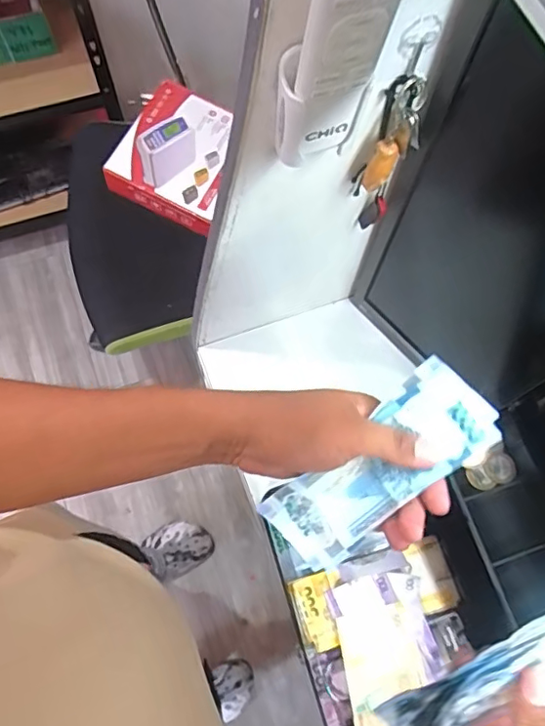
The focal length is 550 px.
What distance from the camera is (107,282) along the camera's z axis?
1571 mm

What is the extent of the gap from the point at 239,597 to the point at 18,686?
114.5 cm

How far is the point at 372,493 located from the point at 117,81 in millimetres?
1392

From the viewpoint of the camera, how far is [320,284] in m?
0.611

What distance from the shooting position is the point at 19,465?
0.344 m

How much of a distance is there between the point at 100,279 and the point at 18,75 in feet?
1.811

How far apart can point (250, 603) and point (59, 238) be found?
1.090 meters

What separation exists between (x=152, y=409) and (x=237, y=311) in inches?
10.77

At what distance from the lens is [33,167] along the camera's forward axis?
138.9 cm

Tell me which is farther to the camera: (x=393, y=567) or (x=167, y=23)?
(x=167, y=23)

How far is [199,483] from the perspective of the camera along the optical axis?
130.5cm

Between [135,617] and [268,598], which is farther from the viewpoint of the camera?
[268,598]

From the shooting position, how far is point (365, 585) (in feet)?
1.755

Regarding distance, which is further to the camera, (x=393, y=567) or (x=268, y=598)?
(x=268, y=598)

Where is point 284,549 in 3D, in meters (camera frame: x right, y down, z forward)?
(0.013, 0.194, 0.571)

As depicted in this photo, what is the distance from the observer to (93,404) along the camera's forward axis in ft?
1.163

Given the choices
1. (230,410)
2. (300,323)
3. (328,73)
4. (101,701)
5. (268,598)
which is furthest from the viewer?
(268,598)

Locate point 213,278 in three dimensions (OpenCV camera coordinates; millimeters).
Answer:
(-55, -78, 512)

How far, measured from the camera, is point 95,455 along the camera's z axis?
349 millimetres

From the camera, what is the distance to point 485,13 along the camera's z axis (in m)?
0.311

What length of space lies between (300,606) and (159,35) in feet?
4.580

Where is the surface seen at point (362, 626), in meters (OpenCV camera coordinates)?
(0.086, 0.252, 0.525)

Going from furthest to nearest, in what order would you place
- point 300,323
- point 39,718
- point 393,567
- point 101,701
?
point 300,323 > point 393,567 > point 101,701 > point 39,718
